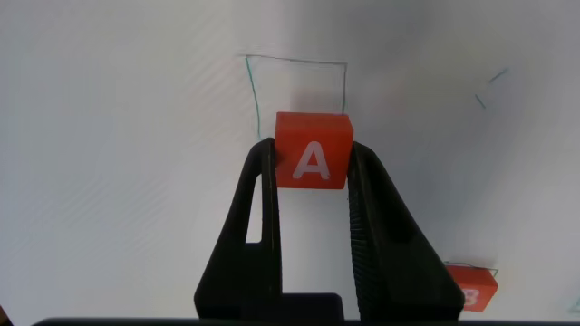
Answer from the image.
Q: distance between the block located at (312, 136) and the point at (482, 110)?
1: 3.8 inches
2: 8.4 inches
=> 1
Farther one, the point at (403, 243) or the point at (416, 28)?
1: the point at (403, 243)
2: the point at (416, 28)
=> 2
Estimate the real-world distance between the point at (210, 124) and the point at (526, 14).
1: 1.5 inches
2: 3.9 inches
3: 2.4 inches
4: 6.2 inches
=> 4
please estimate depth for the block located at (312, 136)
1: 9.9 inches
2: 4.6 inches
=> 2
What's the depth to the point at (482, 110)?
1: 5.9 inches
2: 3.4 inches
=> 1
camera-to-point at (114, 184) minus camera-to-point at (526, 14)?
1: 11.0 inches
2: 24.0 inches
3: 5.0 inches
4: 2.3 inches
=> 4
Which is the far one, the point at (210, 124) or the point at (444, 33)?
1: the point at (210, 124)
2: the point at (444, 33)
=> 1
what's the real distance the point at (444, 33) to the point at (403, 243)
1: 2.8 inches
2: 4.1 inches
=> 2
